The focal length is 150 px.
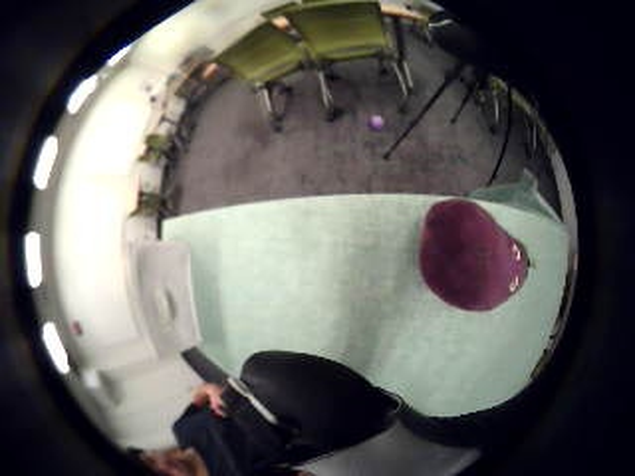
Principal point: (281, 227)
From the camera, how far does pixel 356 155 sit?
31.84 inches

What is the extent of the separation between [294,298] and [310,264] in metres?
0.061

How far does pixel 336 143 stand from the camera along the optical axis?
2.861 feet

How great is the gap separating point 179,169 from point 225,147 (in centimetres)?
117.9

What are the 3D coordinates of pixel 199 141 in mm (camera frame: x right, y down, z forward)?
(-1156, -1208, 1803)

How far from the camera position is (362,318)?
0.570 ft

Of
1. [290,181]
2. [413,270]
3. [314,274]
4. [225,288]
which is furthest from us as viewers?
[290,181]

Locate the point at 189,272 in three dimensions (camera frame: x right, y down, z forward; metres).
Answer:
(-0.260, 0.126, 0.381)

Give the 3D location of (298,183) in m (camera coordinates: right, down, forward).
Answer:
(0.110, -0.299, 1.004)

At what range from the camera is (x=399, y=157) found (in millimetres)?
675

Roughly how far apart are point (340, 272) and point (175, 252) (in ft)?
1.280

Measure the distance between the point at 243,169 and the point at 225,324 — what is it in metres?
1.248

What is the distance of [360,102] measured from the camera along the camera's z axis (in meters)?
0.775

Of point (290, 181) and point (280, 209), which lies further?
point (290, 181)

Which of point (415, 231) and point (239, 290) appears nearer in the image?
point (415, 231)

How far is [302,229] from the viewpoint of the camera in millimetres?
225

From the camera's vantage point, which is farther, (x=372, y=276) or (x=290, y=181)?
(x=290, y=181)

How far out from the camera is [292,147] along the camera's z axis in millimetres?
1037

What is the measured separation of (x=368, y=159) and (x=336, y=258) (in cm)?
83.6

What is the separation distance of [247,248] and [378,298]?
22.3 centimetres

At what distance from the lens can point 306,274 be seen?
0.716ft

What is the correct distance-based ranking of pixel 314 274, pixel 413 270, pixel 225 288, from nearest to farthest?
1. pixel 413 270
2. pixel 314 274
3. pixel 225 288

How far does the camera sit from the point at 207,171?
5.231ft
